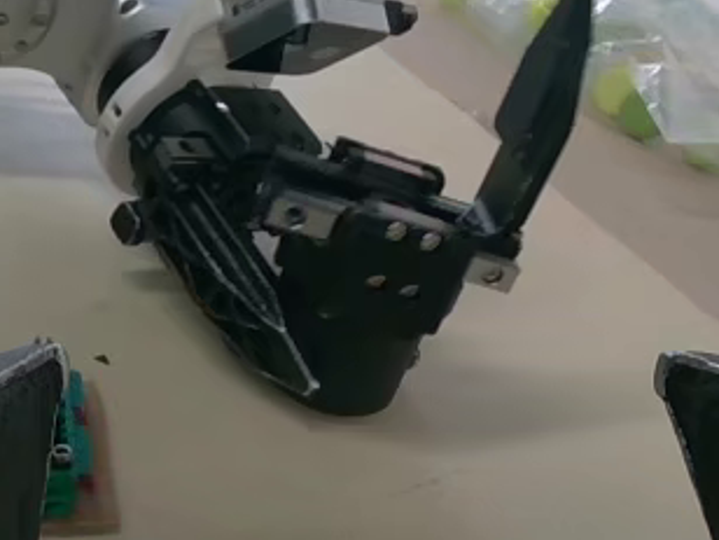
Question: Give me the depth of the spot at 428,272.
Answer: That's 25.2 cm.

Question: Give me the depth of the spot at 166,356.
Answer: That's 25.7 cm.

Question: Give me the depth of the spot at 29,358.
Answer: That's 9.0 cm.

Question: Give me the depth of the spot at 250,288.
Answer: That's 25.6 cm.

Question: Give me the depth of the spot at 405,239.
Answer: That's 24.6 cm.

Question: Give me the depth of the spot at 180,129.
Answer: That's 27.1 cm.

